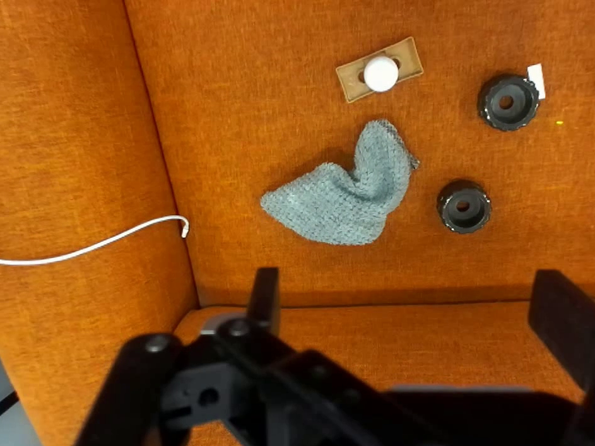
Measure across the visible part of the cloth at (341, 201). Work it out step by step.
Real size ≈ 16.3 cm
Edge pixels: (296, 233), (410, 154)
Size in pixels = √((410 - 296)² + (233 - 154)²) = 139 px
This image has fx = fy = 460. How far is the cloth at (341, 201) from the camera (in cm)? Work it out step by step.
Depth = focal length × real size / size in pixels = 460 × 16.3 / 139 = 53.9 cm
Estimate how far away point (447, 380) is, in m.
0.504
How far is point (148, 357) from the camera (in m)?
0.101
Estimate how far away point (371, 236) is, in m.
0.532
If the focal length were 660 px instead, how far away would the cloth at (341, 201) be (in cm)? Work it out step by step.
Depth = focal length × real size / size in pixels = 660 × 16.3 / 139 = 77.4 cm
